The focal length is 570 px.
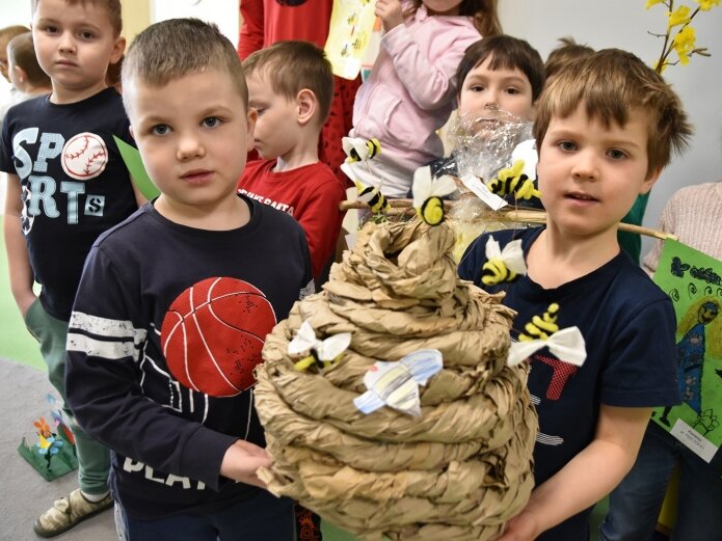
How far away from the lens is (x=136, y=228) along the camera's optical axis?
32.6 inches

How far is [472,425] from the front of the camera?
548 millimetres

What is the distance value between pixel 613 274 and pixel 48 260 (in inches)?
48.9

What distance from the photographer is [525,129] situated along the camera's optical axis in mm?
1254

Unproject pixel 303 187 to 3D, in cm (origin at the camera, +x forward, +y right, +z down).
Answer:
(135, -14, -20)

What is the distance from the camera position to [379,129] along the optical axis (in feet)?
5.25

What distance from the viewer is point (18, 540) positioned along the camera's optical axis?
1608 mm

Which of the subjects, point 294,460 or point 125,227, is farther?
point 125,227

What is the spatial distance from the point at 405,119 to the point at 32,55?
1.33 metres

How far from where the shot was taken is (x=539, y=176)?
0.85 metres

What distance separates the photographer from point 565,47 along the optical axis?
172cm

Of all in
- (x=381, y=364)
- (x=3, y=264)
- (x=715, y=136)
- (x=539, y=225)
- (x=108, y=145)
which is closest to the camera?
(x=381, y=364)

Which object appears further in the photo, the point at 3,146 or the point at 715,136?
the point at 715,136

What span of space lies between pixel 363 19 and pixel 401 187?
444mm

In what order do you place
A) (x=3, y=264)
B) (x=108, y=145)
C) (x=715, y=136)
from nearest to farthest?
(x=108, y=145)
(x=715, y=136)
(x=3, y=264)

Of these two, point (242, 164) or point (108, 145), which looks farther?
point (108, 145)

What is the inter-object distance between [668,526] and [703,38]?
147 cm

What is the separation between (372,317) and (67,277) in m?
1.10

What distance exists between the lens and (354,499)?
543mm

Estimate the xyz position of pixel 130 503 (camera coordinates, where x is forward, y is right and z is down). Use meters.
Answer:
(0.90, -0.37, 0.37)

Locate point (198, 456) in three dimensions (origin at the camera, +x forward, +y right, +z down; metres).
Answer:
(0.77, -0.22, 0.25)

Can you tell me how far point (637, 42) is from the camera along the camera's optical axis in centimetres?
192

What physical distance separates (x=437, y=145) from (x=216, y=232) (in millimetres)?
1009
